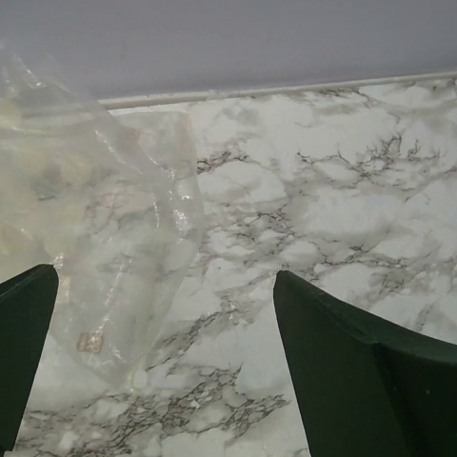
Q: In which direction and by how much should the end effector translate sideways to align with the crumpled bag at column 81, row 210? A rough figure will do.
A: left: 9 cm
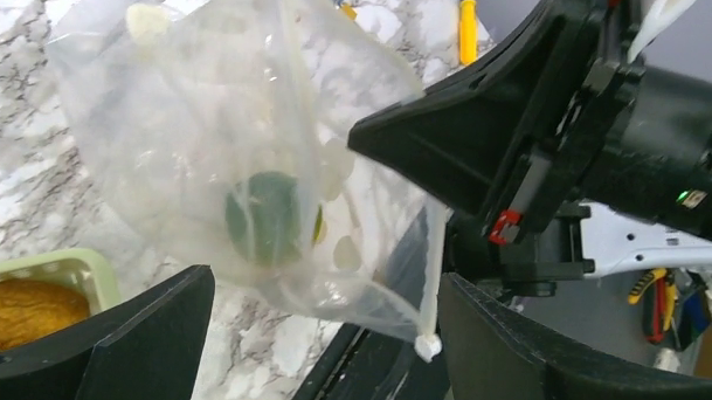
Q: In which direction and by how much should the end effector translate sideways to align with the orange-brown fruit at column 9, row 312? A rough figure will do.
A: left: 19 cm
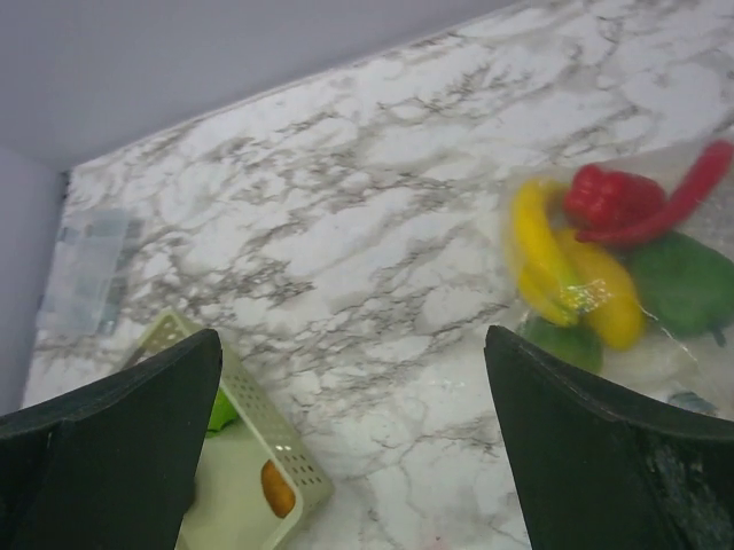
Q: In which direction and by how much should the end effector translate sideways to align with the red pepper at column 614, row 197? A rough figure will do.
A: right: 21 cm
